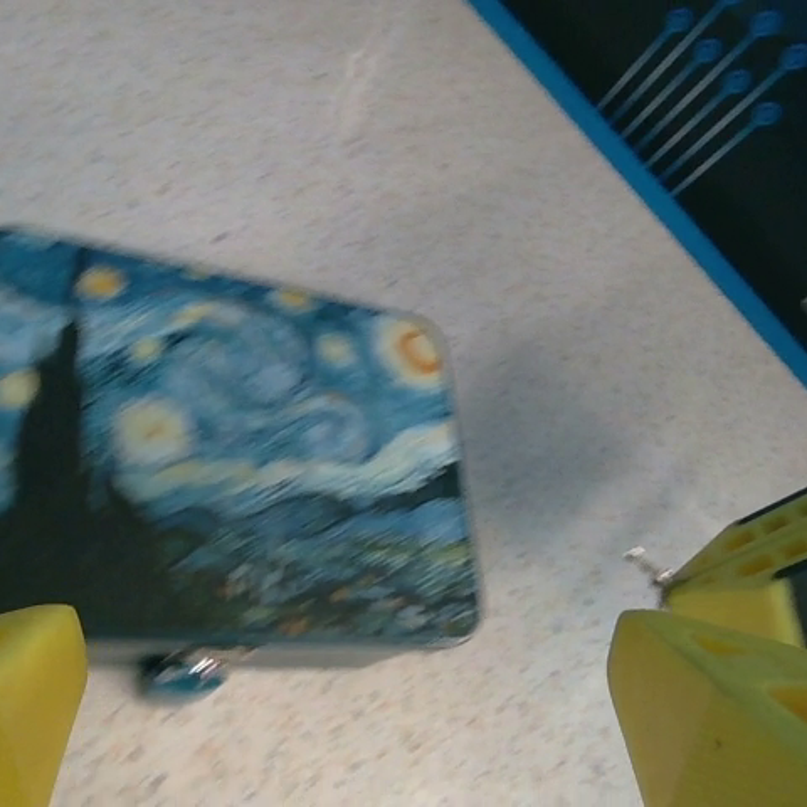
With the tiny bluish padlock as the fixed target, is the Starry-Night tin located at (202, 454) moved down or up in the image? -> down
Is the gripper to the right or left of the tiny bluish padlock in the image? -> right
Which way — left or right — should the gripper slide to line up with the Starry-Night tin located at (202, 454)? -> left
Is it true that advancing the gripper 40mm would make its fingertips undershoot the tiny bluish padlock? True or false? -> true
